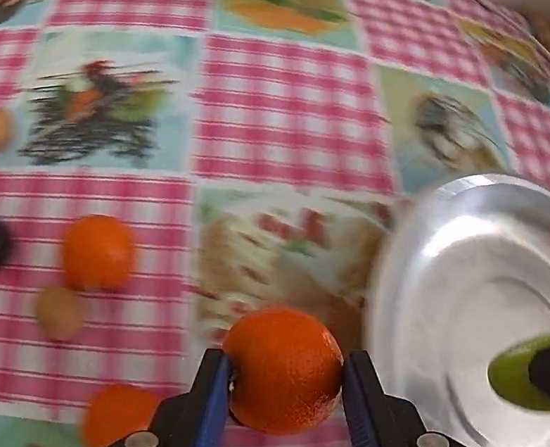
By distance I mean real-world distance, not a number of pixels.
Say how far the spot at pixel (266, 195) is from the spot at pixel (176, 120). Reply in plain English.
My estimate is 7.1 cm.
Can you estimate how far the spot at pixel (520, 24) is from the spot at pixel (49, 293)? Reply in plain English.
roughly 54.2 cm
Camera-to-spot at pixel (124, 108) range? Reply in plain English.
The camera is 24.1 cm from the spot at pixel (124, 108).
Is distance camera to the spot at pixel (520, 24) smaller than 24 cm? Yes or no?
no
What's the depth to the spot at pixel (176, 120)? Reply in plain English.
The camera is 24.4 cm from the spot at pixel (176, 120).
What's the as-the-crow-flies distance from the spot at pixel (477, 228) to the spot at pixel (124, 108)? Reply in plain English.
Looks like 22.9 cm.
